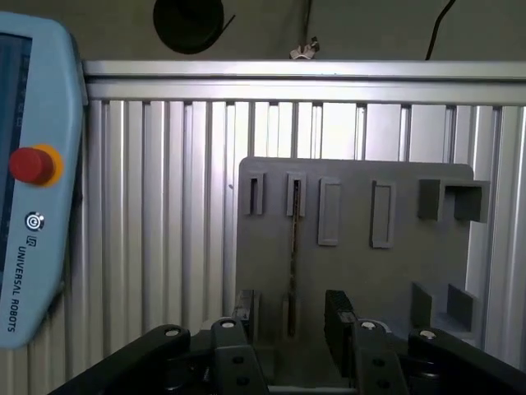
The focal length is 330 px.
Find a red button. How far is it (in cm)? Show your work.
Location: (31, 166)
Opposite edges: (28, 183), (35, 148)
Size in pixels = √((35 − 28)² + (183 − 148)²) = 36 px
Actual size ≈ 2.9 cm
Distance from the camera = focal length × actual size ÷ size in pixels = 330 × 2.9 ÷ 36 = 26.6 cm
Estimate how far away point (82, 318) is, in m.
0.318
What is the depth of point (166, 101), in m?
0.303
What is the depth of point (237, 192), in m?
0.298
